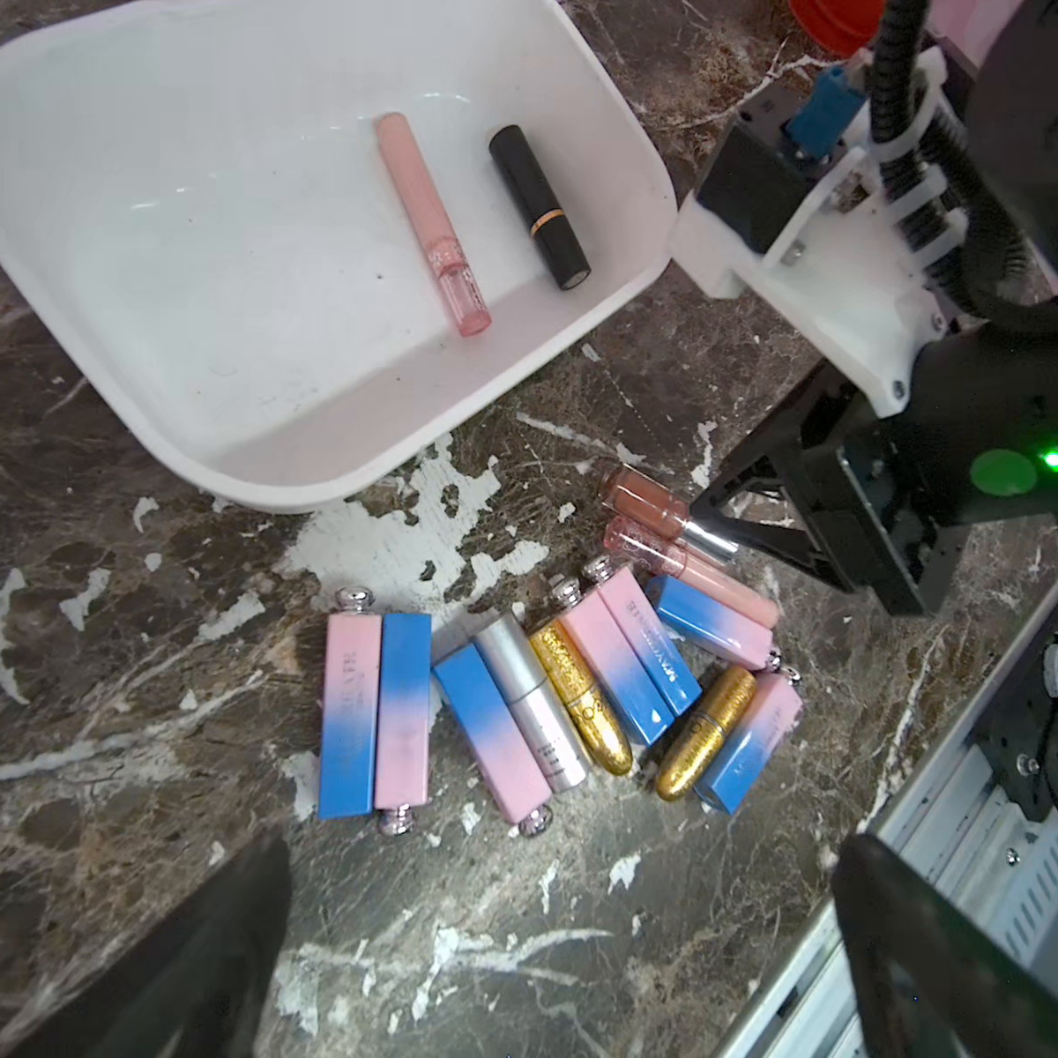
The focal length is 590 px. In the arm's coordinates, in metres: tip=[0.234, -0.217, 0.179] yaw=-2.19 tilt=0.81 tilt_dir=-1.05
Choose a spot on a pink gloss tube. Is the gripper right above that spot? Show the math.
Pink gloss tube: at (431, 224)
Where the gripper would land: (405, 762)
Error right in the image ≈ -0.003 m
Error up in the image ≈ 0.224 m
Image right, in the arm's axes = (cos(yaw), sin(yaw)) = (cos(-2.19), sin(-2.19)) = (-0.580, -0.814)
Image up, in the arm's axes = (-sin(yaw), cos(yaw)) = (0.814, -0.580)
Move = error right × image right + error up × image up = -0.003 × (-0.580, -0.814) + 0.224 × (0.814, -0.580) = (0.184, -0.127) m
Target = tip + move = (0.234, -0.217) + (0.184, -0.127) = (0.418, -0.344) m
Length of the move = √(0.184² + (-0.127)²) = 0.224 m
Lined up (within 0.02 m)? 0.224 ≥ 0.02, so no
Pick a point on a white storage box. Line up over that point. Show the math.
White storage box: at (11, 229)
Where the gripper would land: (405, 762)
Error right in the image ≈ -0.133 m
Error up in the image ≈ 0.152 m
Image right, in the arm's axes = (cos(yaw), sin(yaw)) = (cos(-2.19), sin(-2.19)) = (-0.580, -0.814)
Image up, in the arm's axes = (-sin(yaw), cos(yaw)) = (0.814, -0.580)
Move = error right × image right + error up × image up = -0.133 × (-0.580, -0.814) + 0.152 × (0.814, -0.580) = (0.201, 0.020) m
Target = tip + move = (0.234, -0.217) + (0.201, 0.020) = (0.435, -0.197) m
Length of the move = √(0.201² + 0.020²) = 0.202 m
Lined up to begin with (within 0.02 m)? 0.202 ≥ 0.02, so no
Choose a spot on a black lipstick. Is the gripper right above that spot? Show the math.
Black lipstick: at (539, 207)
Where the gripper would land: (405, 762)
Error right in the image ≈ 0.050 m
Error up in the image ≈ 0.248 m
Image right, in the arm's axes = (cos(yaw), sin(yaw)) = (cos(-2.19), sin(-2.19)) = (-0.580, -0.814)
Image up, in the arm's axes = (-sin(yaw), cos(yaw)) = (0.814, -0.580)
Move = error right × image right + error up × image up = 0.050 × (-0.580, -0.814) + 0.248 × (0.814, -0.580) = (0.173, -0.185) m
Target = tip + move = (0.234, -0.217) + (0.173, -0.185) = (0.407, -0.402) m
Length of the move = √(0.173² + (-0.185)²) = 0.253 m
Lined up (within 0.02 m)? 0.253 ≥ 0.02, so no
